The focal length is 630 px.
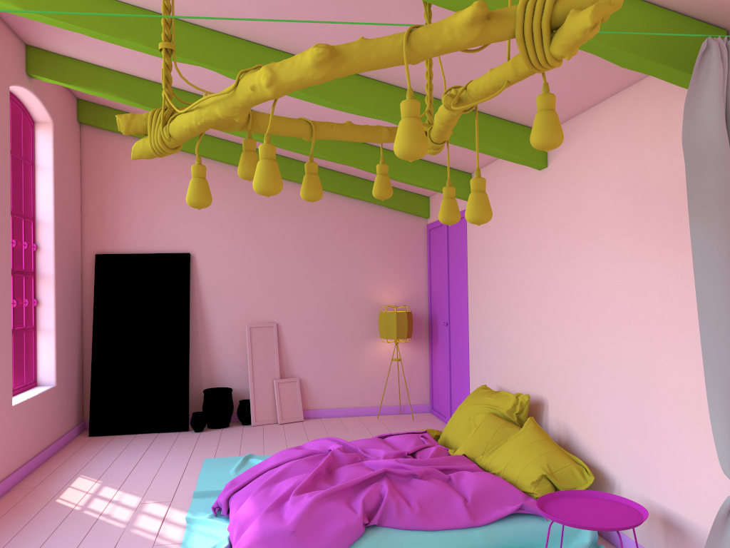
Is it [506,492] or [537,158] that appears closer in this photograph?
[506,492]

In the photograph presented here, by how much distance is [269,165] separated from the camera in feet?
6.88

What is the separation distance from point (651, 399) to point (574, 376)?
0.93 meters

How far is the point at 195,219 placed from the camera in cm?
818

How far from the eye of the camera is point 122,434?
7.57m

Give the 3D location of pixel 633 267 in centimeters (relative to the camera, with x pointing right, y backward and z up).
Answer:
(166, -390, 8)

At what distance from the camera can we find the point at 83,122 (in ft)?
25.8

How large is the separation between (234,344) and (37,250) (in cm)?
259

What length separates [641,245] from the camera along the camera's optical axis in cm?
382

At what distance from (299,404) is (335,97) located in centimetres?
461

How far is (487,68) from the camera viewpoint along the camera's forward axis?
4.16m

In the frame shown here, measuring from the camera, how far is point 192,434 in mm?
7531

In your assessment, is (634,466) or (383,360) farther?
(383,360)

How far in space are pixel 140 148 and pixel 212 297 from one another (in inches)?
224

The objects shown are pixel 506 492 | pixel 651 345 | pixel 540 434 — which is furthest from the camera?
pixel 540 434

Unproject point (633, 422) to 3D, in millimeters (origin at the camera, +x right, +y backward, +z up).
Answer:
(1667, -3926, -878)

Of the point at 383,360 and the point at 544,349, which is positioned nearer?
the point at 544,349

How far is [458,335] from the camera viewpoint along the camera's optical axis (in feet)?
24.5

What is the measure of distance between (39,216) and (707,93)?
6525mm

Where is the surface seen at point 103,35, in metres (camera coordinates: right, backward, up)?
(-1.87, -4.52, 1.76)

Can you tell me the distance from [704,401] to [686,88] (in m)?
1.60

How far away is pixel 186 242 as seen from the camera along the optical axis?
26.8ft

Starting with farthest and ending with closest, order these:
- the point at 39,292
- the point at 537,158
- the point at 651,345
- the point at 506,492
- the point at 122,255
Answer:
the point at 122,255 > the point at 39,292 > the point at 537,158 > the point at 506,492 > the point at 651,345
